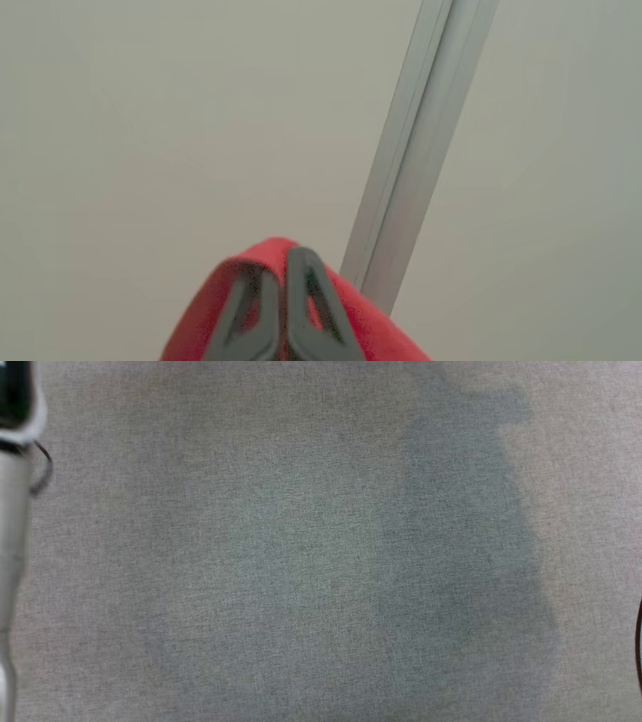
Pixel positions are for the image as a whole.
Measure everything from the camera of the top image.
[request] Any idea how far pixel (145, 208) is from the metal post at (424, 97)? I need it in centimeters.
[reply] My estimate is 24.6cm.
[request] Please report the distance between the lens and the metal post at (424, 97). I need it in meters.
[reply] 0.455m or so.
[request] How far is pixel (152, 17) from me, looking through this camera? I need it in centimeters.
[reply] Approximately 35.4cm.
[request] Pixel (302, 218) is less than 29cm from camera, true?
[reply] No
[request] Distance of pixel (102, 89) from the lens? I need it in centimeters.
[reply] The camera is 34.8cm from pixel (102, 89).
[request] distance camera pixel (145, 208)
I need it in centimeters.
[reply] It's roughly 37.1cm from the lens.
